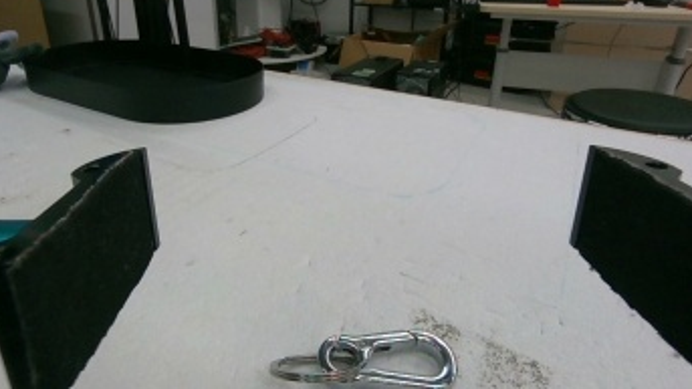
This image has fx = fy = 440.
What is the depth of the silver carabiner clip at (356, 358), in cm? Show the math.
Real size ≈ 6.0 cm
Edges: (283, 358), (454, 358)
Size in pixels = 454 − 283 = 171 px
Depth = focal length × real size ÷ size in pixels = 440 × 6.0 ÷ 171 = 15.4 cm
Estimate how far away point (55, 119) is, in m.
0.388
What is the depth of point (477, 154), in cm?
32.1
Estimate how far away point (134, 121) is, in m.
0.380
